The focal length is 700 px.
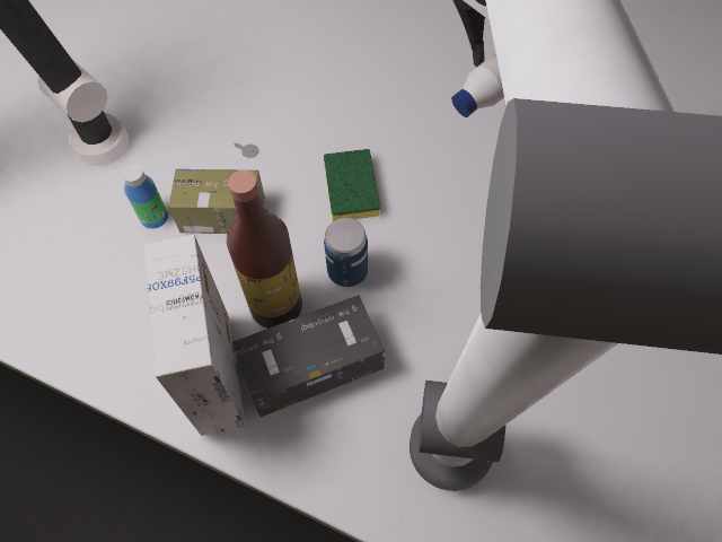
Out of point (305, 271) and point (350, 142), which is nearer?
point (305, 271)

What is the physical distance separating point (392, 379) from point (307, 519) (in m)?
0.88

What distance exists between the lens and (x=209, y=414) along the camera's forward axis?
860 millimetres

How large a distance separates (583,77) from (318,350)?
26.84 inches

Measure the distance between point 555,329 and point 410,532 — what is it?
692 mm

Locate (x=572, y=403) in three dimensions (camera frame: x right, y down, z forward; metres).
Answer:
(0.283, 0.177, 0.937)

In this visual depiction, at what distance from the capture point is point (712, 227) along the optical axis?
0.21 meters

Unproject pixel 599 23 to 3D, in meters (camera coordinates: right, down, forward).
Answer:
(0.099, -0.103, 0.292)

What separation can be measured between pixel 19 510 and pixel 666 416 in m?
1.52

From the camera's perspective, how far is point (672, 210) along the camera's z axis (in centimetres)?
21.0

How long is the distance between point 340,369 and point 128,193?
1.327 feet

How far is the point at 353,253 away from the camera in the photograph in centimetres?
94.5

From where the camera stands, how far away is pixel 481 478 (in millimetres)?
865

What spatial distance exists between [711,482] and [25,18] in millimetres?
1049

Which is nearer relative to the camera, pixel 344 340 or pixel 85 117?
pixel 344 340

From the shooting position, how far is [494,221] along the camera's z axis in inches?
10.11

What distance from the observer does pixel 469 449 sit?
2.519 feet

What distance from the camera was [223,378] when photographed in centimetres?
80.6

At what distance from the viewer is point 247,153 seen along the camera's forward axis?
114.5 centimetres

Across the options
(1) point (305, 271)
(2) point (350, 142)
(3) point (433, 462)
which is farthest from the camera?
(2) point (350, 142)

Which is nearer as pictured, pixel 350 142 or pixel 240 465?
pixel 240 465

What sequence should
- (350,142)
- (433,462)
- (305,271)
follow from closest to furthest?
(433,462) → (305,271) → (350,142)

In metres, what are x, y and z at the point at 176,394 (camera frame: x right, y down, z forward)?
(-0.206, 0.138, 0.781)
